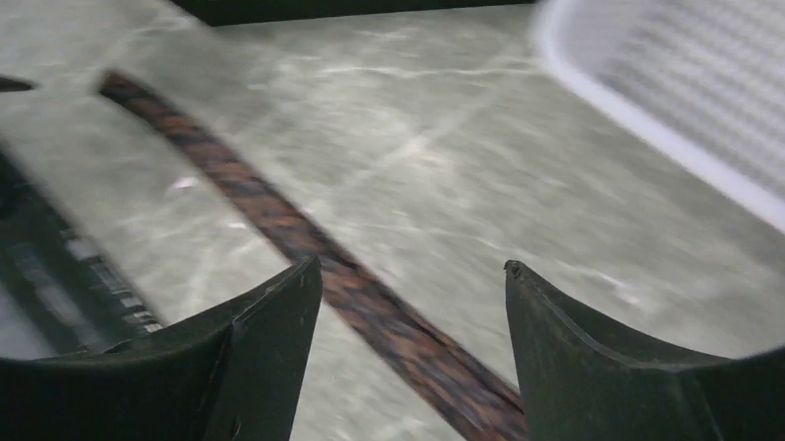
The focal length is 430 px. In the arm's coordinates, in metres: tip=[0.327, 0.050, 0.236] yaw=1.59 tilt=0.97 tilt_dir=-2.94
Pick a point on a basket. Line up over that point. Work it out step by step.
Basket: at (701, 58)
Spot straight below the gripper: (491, 257)
Offset right in the image ≈ 0.168 m
Offset up in the image ≈ 0.158 m
Image right, in the arm's axes = (cos(yaw), sin(yaw)) = (cos(1.59), sin(1.59)) = (-0.019, 1.000)
Image up, in the arm's axes = (-sin(yaw), cos(yaw)) = (-1.000, -0.019)
Move = offset right * image right + offset up * image up = 0.168 * (-0.019, 1.000) + 0.158 * (-1.000, -0.019) = (-0.161, 0.165) m
Target = tip + move = (0.327, 0.050) + (-0.161, 0.165) = (0.166, 0.215) m
Distance to move = sqrt((-0.161)^2 + 0.165^2) = 0.231 m
Lined up to begin with (within 0.02 m)? 0.231 >= 0.02, so no
